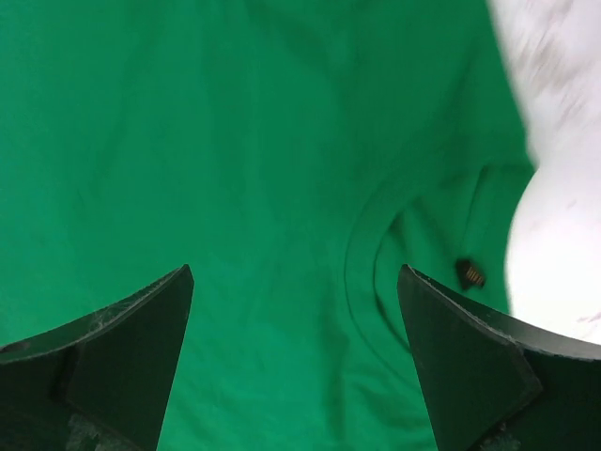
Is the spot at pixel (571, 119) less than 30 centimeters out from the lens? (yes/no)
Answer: yes
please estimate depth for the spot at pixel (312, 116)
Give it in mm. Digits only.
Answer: 219
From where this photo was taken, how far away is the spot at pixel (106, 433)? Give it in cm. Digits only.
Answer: 8.4
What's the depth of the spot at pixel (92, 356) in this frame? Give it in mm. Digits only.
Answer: 78
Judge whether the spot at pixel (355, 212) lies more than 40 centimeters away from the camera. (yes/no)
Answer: no
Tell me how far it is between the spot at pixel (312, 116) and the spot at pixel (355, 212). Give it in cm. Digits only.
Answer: 6.4
